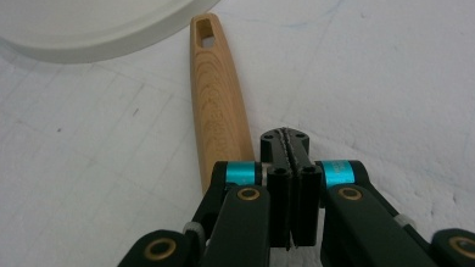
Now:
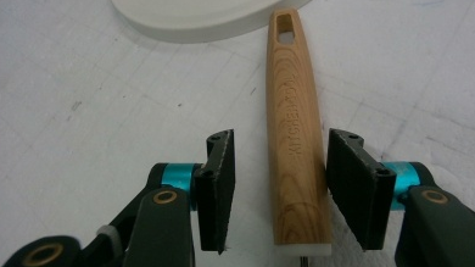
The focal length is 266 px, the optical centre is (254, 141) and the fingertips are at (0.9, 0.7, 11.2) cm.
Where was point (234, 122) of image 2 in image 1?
[116, 145]
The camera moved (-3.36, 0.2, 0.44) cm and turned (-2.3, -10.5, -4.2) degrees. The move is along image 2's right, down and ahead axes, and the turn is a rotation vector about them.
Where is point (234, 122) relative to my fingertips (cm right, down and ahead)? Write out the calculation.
In image 1: (116, 145)
Lens distortion: small
Without the rotation = (116, 145) rotated by (2.3, 10.5, 4.2) degrees = (173, 127)
Disparity in x = 173 - 234 = -61 px
Pixels from centre = 173 - 254 = -81 px
Depth = (focal length * move right - pixels from centre * move ahead) / disparity = (266 * (-3.36) - (-81) * 0.44) / (-61) = (-893.76 - (-35.64)) / (-61) = -858.12 / (-61) = 14.1 cm
Right of the camera = (x - centre x) * depth / focal length = (234 - 254) * 14.1 / 266 = -1.1 cm
Down from the camera = (y - centre y) * depth / focal length = (122 - 141) * 14.1 / 266 = -1.0 cm
From the fingertips = (right, down, depth) - fingertips = (-1.1, -1.0, 14.1) - (0.9, 0.7, 11.2) = (-2.0, -1.7, 2.9) cm
Would the fingertips close on that exact spot? no
